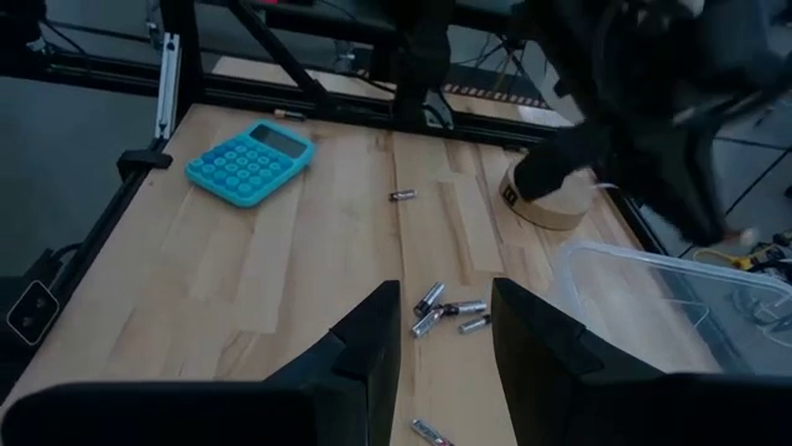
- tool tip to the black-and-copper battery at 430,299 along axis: 30.3 cm
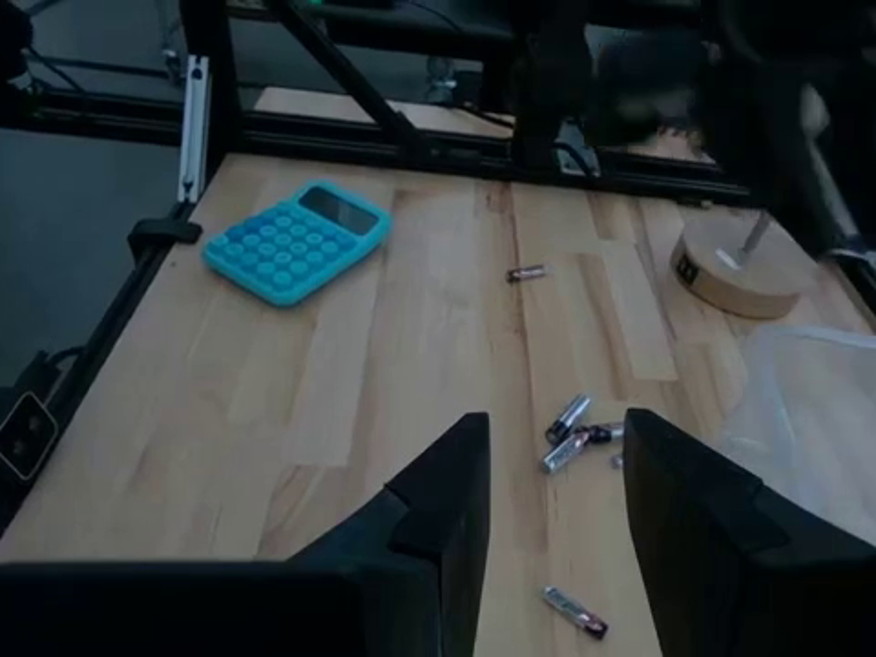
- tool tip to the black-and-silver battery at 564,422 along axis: 31.2 cm
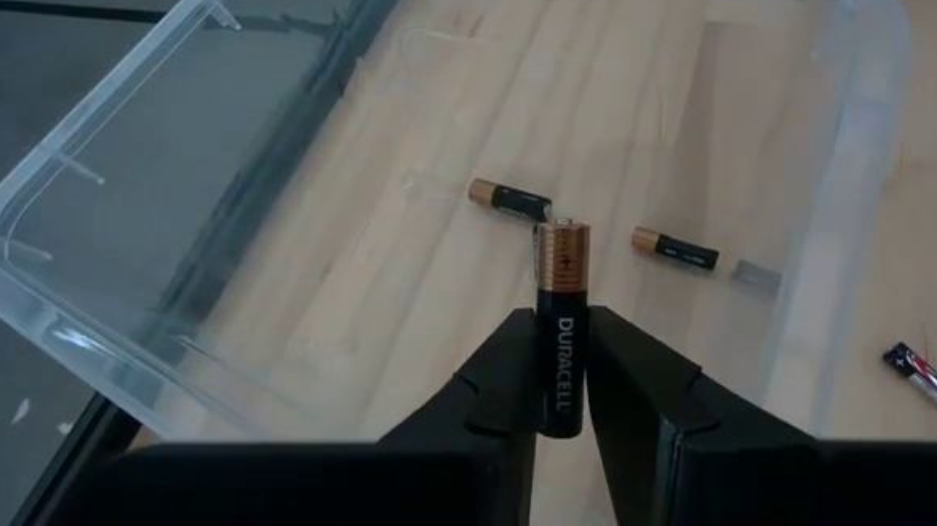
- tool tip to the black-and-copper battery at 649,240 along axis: 15.6 cm
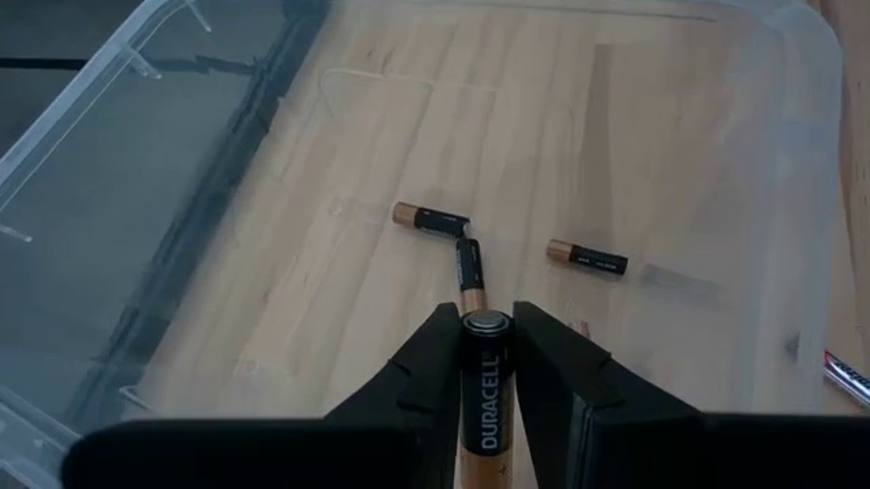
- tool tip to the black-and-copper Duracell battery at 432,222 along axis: 16.5 cm
